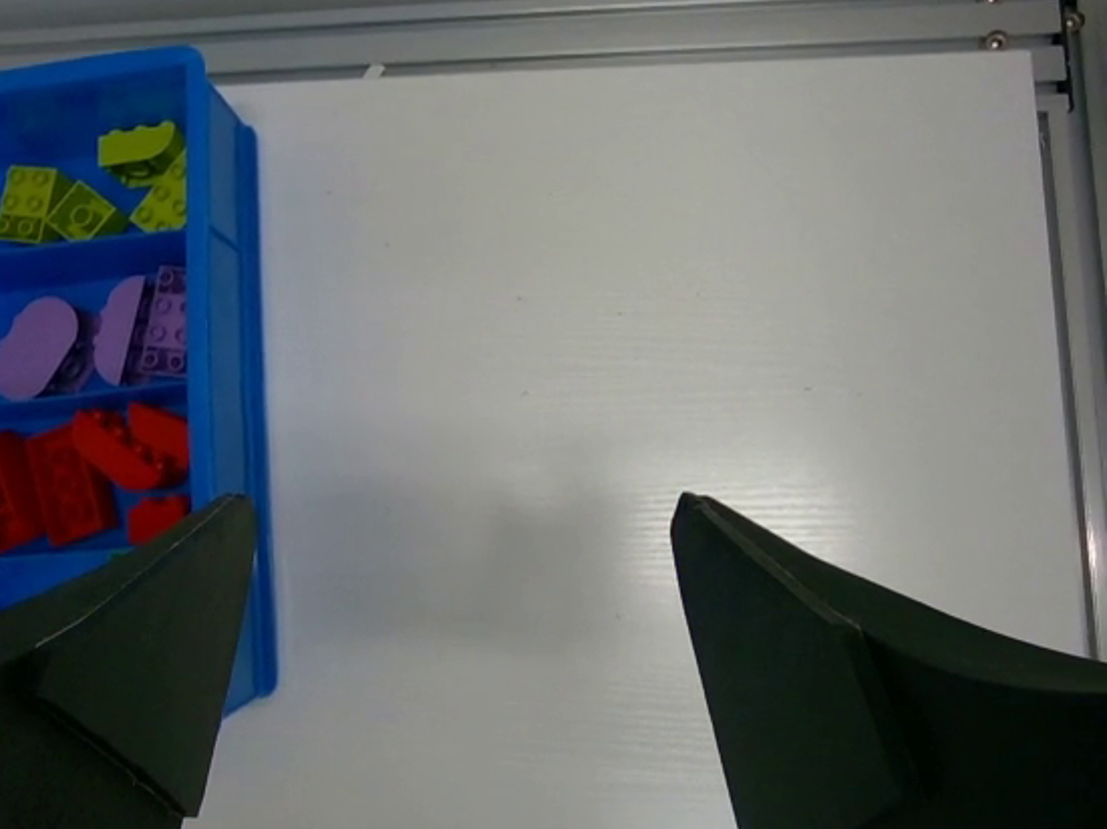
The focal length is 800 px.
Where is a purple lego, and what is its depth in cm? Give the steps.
Pixel: (45, 353)
Endpoints: (37, 301), (42, 393)
Apparent span = sqrt((42 - 37)^2 + (393 - 301)^2) = 92 px
Real span: about 5.4 cm
Depth = focal length * real span / apparent span = 800 * 5.4 / 92 = 47.0 cm
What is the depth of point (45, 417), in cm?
44.4
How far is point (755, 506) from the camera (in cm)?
41.9
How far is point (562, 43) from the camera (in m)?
0.479
